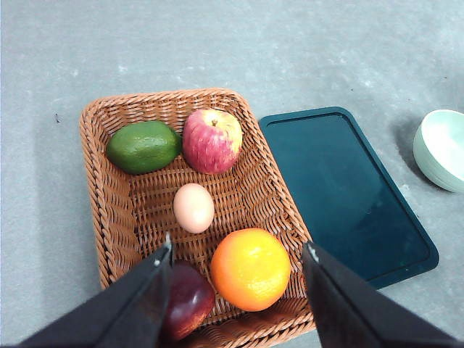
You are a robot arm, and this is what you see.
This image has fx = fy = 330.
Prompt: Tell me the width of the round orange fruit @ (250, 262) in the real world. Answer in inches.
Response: 2.9 inches

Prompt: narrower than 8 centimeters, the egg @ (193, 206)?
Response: yes

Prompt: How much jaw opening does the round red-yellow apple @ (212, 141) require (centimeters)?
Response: 6.7 centimeters

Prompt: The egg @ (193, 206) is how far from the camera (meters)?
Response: 0.345 meters

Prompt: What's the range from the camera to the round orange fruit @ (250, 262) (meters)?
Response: 0.302 meters

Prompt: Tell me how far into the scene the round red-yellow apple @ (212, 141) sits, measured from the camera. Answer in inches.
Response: 14.2 inches

